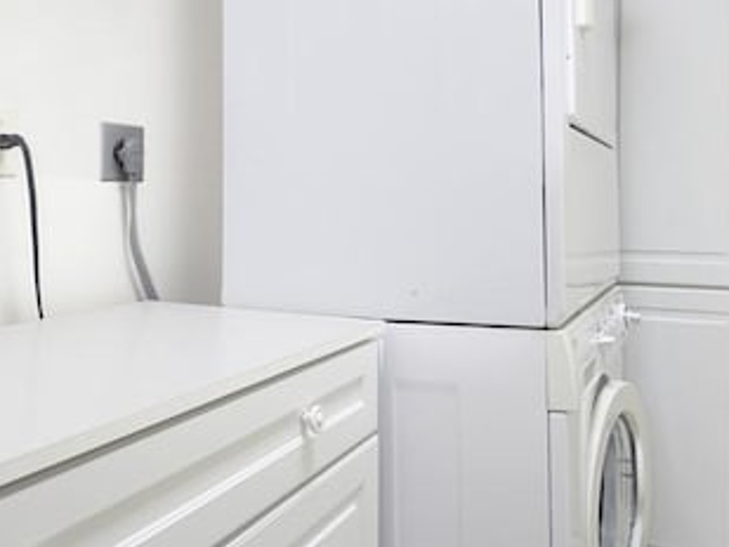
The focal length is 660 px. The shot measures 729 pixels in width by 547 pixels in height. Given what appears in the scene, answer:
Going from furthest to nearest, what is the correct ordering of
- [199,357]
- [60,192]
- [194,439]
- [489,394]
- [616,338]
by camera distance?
[616,338]
[60,192]
[489,394]
[199,357]
[194,439]

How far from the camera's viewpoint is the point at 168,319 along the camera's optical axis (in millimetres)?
1231

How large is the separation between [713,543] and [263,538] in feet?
5.35

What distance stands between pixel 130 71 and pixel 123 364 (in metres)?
0.85

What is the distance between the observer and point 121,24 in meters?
1.43

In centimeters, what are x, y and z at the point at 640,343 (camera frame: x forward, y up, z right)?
(200, -21, 85)

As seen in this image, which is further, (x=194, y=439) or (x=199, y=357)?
(x=199, y=357)

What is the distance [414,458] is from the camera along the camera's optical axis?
1198mm

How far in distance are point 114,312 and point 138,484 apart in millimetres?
725

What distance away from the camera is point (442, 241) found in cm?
116

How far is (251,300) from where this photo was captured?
1.37 meters

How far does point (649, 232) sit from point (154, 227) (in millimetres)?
1415

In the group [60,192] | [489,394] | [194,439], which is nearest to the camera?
[194,439]

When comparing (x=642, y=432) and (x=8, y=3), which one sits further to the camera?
(x=642, y=432)

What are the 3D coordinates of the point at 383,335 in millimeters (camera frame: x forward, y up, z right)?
(1193, -108, 37)

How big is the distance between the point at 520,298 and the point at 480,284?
2.9 inches

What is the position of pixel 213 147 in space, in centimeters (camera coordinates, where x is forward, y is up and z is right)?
(170, 33, -39)

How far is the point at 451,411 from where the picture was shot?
45.6 inches

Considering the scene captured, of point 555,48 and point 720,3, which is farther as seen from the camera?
point 720,3

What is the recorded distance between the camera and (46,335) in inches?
42.5

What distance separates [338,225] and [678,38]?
1307mm

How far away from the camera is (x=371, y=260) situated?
1226 millimetres

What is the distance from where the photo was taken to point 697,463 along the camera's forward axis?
194cm
